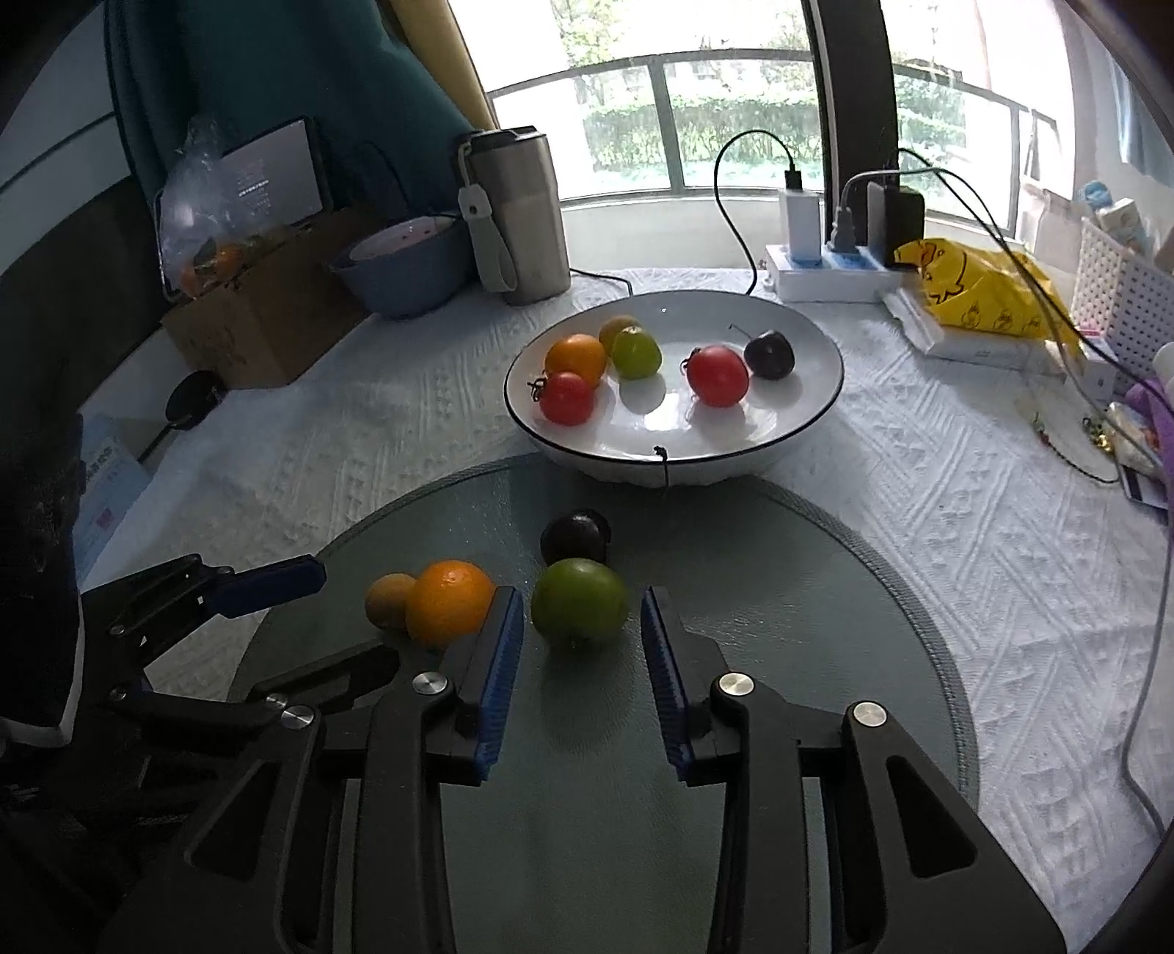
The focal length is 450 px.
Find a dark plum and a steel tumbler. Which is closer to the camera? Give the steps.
Dark plum: pixel (577, 535), depth ≈ 16.1 cm
Steel tumbler: pixel (521, 213), depth ≈ 32.7 cm
Depths: 16.1 < 32.7
Closer to the camera: dark plum
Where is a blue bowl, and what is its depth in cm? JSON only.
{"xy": [408, 271], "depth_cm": 37.6}
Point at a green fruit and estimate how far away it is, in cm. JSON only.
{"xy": [579, 607], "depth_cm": 14.1}
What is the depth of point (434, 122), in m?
0.30
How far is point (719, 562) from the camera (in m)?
0.17
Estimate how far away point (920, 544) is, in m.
0.15
